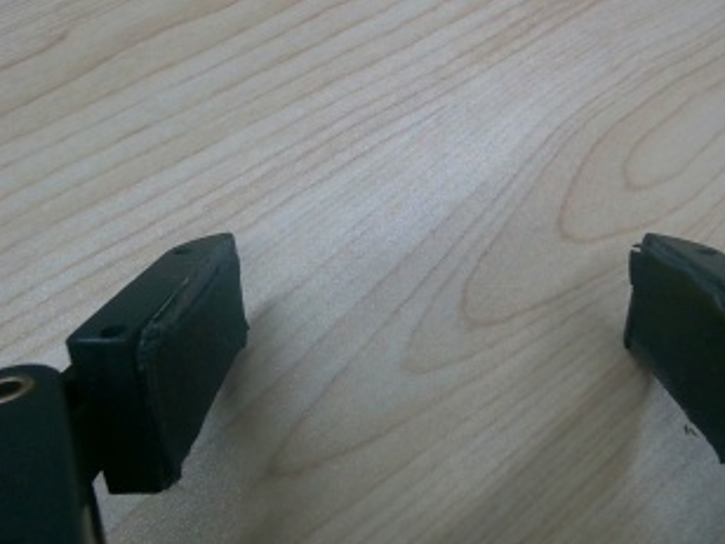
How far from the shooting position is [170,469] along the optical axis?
2.70 inches

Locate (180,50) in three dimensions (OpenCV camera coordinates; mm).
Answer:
(-49, -60, 141)

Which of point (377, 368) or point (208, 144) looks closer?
point (377, 368)

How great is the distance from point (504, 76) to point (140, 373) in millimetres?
112

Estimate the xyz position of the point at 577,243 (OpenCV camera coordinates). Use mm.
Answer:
(48, -6, 110)

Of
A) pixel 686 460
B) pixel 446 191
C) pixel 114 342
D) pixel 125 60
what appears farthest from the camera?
pixel 125 60

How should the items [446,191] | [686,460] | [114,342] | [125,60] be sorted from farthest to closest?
[125,60] > [446,191] > [686,460] > [114,342]

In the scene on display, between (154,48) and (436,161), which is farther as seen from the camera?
(154,48)

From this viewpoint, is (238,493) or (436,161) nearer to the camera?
(238,493)

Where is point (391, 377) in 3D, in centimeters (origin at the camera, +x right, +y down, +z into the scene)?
(0.6, 2.1, 10.1)

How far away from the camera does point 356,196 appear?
0.388 ft

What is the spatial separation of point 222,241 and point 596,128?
9.3 cm

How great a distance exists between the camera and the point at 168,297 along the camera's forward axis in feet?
0.239

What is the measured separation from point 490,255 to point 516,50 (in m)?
0.063

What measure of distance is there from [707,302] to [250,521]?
0.274ft

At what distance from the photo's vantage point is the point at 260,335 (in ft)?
0.349

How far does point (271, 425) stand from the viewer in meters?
0.099

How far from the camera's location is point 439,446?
9.5 centimetres

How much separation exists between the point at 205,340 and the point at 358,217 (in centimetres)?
4.9

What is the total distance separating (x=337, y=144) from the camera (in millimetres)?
125

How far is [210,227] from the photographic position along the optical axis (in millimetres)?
118

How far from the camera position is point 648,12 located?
138 millimetres

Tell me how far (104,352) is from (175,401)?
12mm
